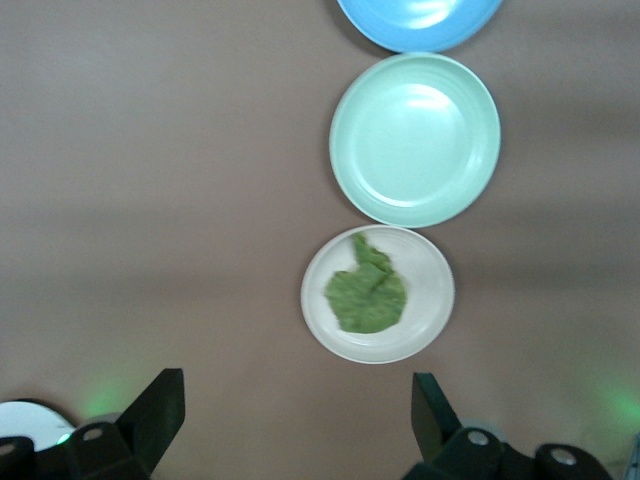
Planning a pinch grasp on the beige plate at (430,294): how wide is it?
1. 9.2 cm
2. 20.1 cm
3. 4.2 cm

2

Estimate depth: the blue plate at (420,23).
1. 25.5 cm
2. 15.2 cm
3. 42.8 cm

3

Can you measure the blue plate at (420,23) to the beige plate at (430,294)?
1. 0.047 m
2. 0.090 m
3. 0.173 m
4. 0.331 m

4

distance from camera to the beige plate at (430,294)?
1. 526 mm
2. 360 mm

1

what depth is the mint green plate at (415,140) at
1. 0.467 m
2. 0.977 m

1

